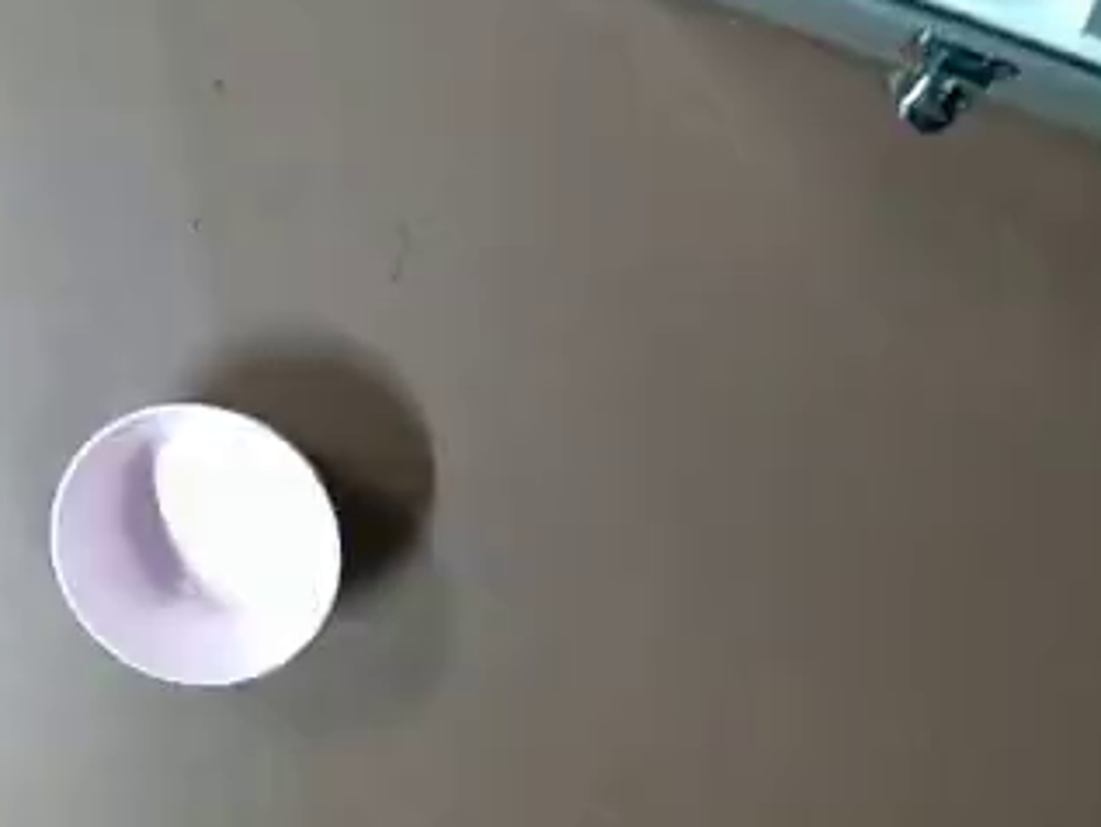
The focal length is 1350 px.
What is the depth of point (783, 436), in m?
0.58
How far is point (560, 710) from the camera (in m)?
0.61
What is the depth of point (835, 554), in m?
0.59
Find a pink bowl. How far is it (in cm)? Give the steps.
Location: (192, 522)
Edges: (194, 404), (194, 682)
Apparent size = 682 - 404 = 278 px
Actual size ≈ 11.8 cm
Depth = focal length * actual size / apparent size = 1350 * 11.8 / 278 = 57.3 cm
